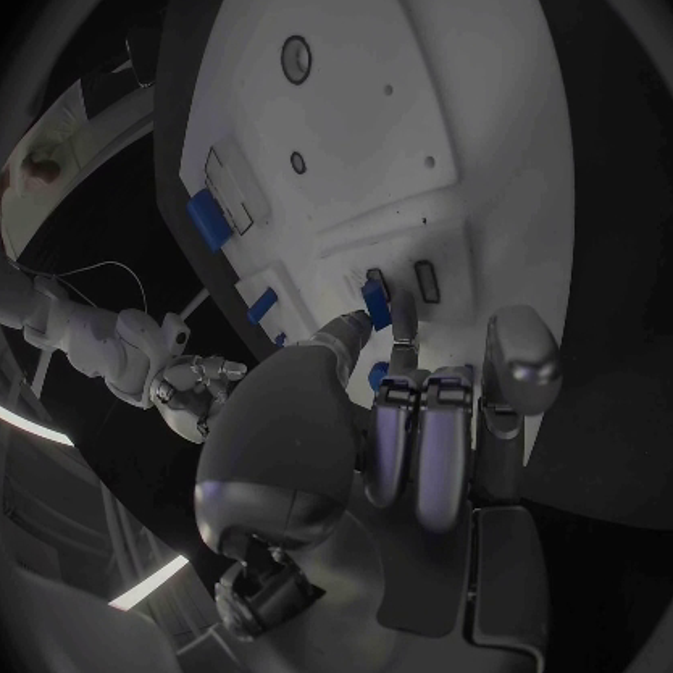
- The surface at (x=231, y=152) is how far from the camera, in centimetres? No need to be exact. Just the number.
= 15
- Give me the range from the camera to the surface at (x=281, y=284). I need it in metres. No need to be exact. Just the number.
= 0.23
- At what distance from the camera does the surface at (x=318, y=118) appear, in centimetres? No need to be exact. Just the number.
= 10
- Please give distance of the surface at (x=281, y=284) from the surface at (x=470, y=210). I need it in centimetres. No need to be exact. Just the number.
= 19
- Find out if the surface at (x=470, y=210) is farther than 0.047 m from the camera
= yep
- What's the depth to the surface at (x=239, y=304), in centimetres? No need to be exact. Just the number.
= 48
